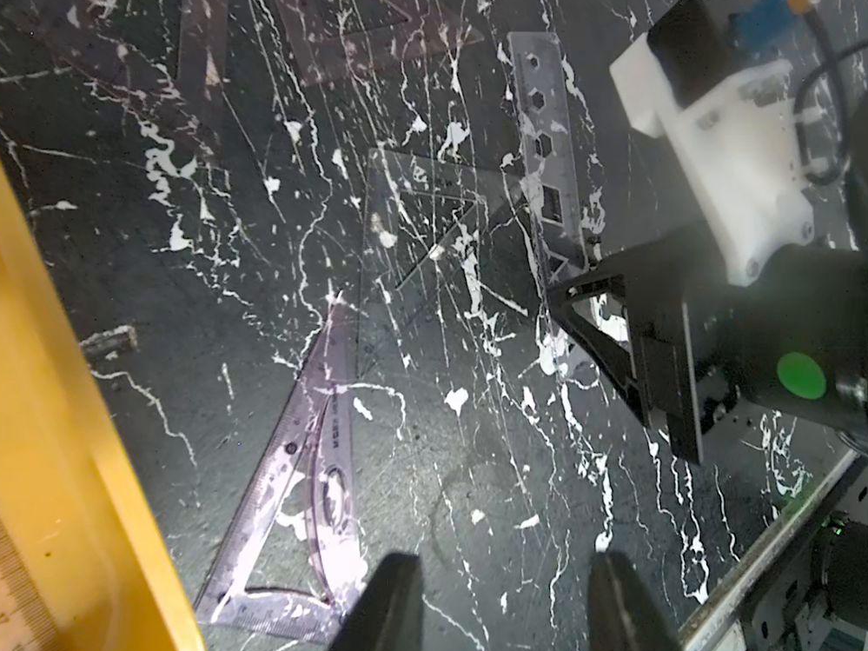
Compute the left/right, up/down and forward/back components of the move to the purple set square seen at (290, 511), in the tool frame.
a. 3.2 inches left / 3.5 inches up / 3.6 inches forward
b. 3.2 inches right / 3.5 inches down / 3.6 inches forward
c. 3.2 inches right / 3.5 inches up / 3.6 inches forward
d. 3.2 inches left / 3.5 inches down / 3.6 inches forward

d. 3.2 inches left / 3.5 inches down / 3.6 inches forward

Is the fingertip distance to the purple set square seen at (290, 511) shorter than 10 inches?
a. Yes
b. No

a. Yes

